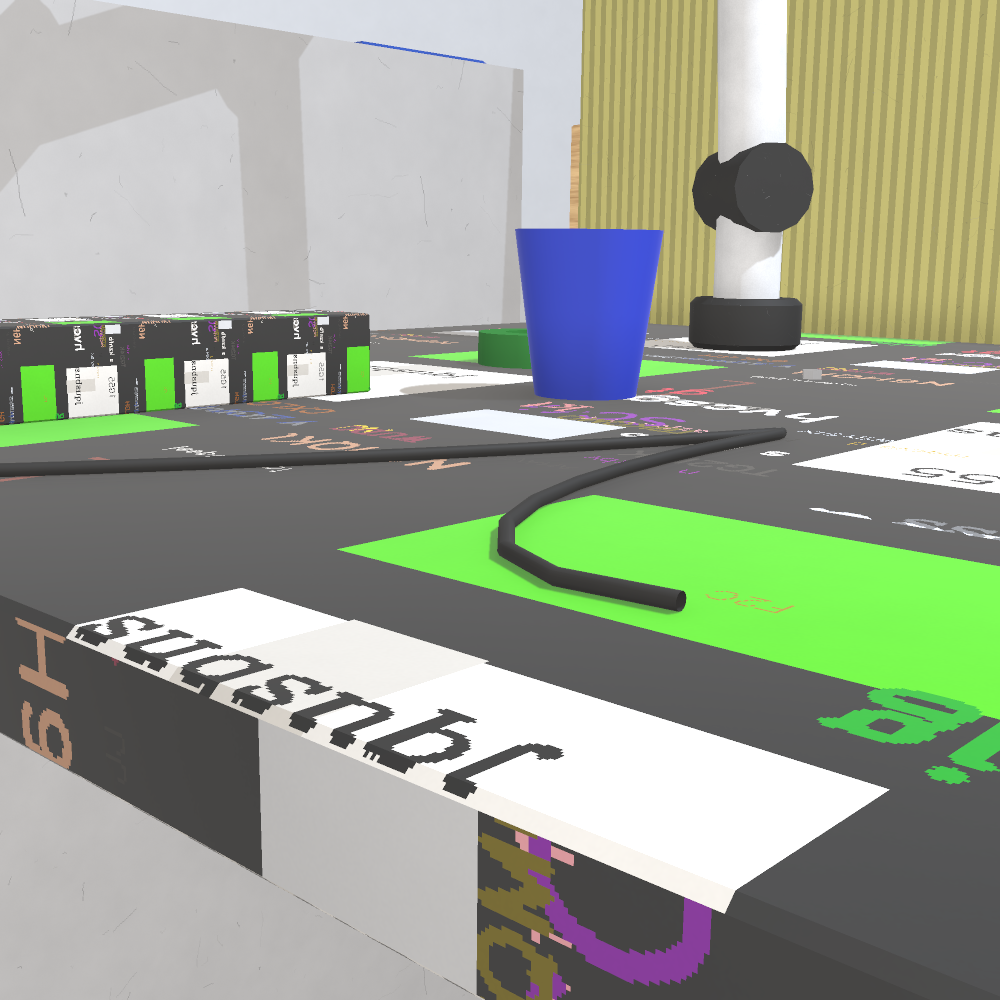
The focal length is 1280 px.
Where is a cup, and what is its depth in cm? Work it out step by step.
Location: (587, 308)
Endpoints: (525, 314), (648, 315)
Apparent size = √((648 - 525)² + (315 - 314)²) = 123 px
Real size ≈ 5.6 cm
Distance = focal length · real size / apparent size = 1280 · 5.6 / 123 = 58.3 cm
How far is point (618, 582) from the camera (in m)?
0.252
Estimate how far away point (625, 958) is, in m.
0.149
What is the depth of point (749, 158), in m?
0.847
